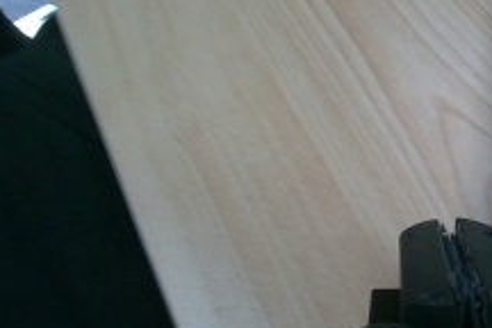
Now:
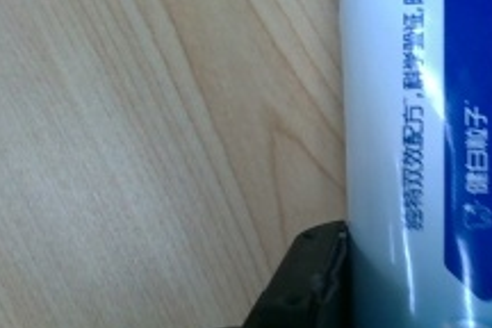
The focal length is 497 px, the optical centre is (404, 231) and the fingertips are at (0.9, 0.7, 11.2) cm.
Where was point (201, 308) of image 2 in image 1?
[392, 246]
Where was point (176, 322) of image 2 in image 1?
[371, 259]
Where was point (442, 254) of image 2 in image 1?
out of view
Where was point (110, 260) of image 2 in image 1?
[318, 218]
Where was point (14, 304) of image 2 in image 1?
[242, 260]
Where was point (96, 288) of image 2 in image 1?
[306, 240]
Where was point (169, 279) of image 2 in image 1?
[365, 227]
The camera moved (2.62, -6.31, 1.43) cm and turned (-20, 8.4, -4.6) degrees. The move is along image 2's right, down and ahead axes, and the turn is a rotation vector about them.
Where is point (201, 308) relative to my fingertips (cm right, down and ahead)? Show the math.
Match in image 1: (392, 246)
Lens distortion: small
Corrected for the turn = (392, 246) rotated by (20, -8.4, 4.6) degrees = (321, 61)
Parallax in y = 61 − 308 = -247 px
Pixels from centre = 61 − 231 = -170 px
Depth = (focal length × move down − pixels from centre × move ahead) ÷ parallax = (497 × (-6.31) − (-170) × 1.43) ÷ (-247) = (-3136.07 − (-243.1)) ÷ (-247) = -2892.97 ÷ (-247) = 11.7 cm
Right of the camera = (x − centre x) × depth ÷ focal length = (201 − 404) × 11.7 ÷ 497 = -4.8 cm
Down from the camera = (y − centre y) × depth ÷ focal length = (308 − 231) × 11.7 ÷ 497 = 1.8 cm
From the fingertips = (right, down, depth) − fingertips = (-4.8, 1.8, 11.7) − (0.9, 0.7, 11.2) = (-5.7, 1.1, 0.5) cm
Between the fingers? no
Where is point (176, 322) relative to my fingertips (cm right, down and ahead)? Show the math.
Match in image 1: (371, 259)
Lens distortion: small
Corrected for the turn = (371, 259) rotated by (20, -8.4, 4.6) degrees = (298, 74)
Parallax in y = 74 − 322 = -248 px
Pixels from centre = 74 − 231 = -157 px
Depth = (focal length × move down − pixels from centre × move ahead) ÷ parallax = (497 × (-6.31) − (-157) × 1.43) ÷ (-248) = (-3136.07 − (-224.51)) ÷ (-248) = -2911.56 ÷ (-248) = 11.7 cm
Right of the camera = (x − centre x) × depth ÷ focal length = (176 − 404) × 11.7 ÷ 497 = -5.4 cm
Down from the camera = (y − centre y) × depth ÷ focal length = (322 − 231) × 11.7 ÷ 497 = 2.1 cm
From the fingertips = (right, down, depth) − fingertips = (-5.4, 2.1, 11.7) − (0.9, 0.7, 11.2) = (-6.3, 1.4, 0.5) cm
Between the fingers? no
